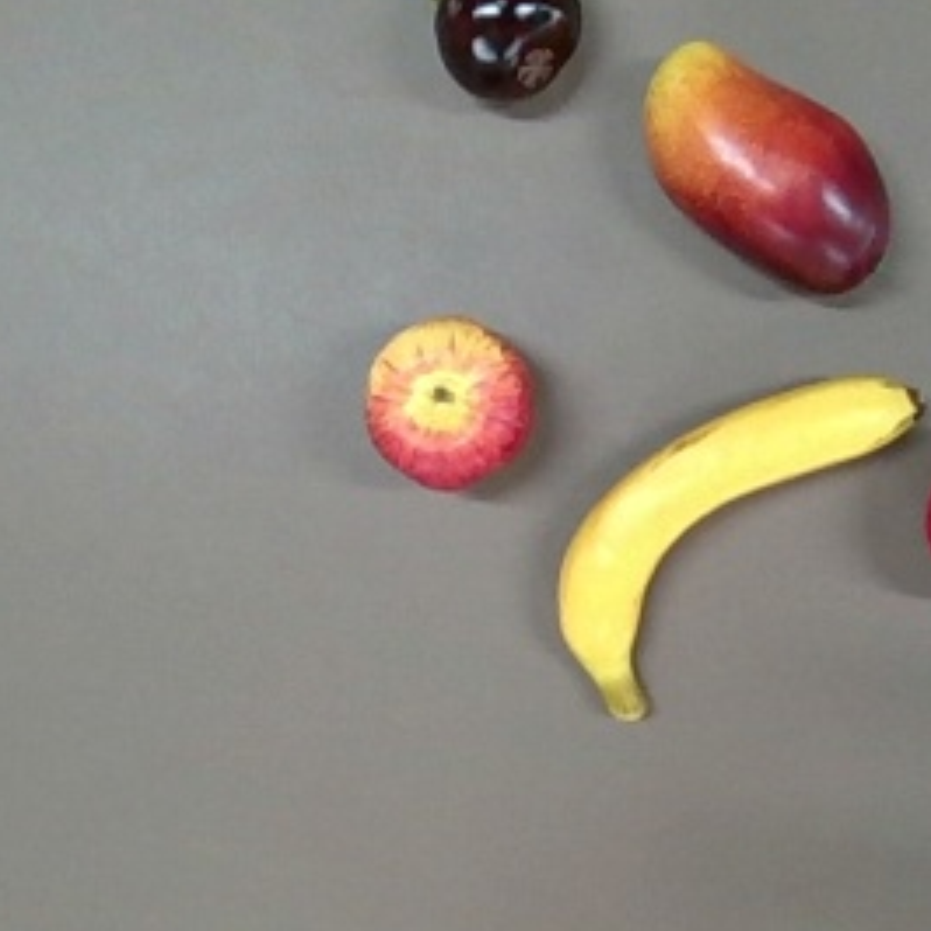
Using only one horizontal arrow key, which one, right or left, walks a crosshair from the apple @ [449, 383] onto the banana?
Answer: right
If a tape measure were stretched from the apple to the banana, which way would it unroll in the image, right or left?
Answer: right
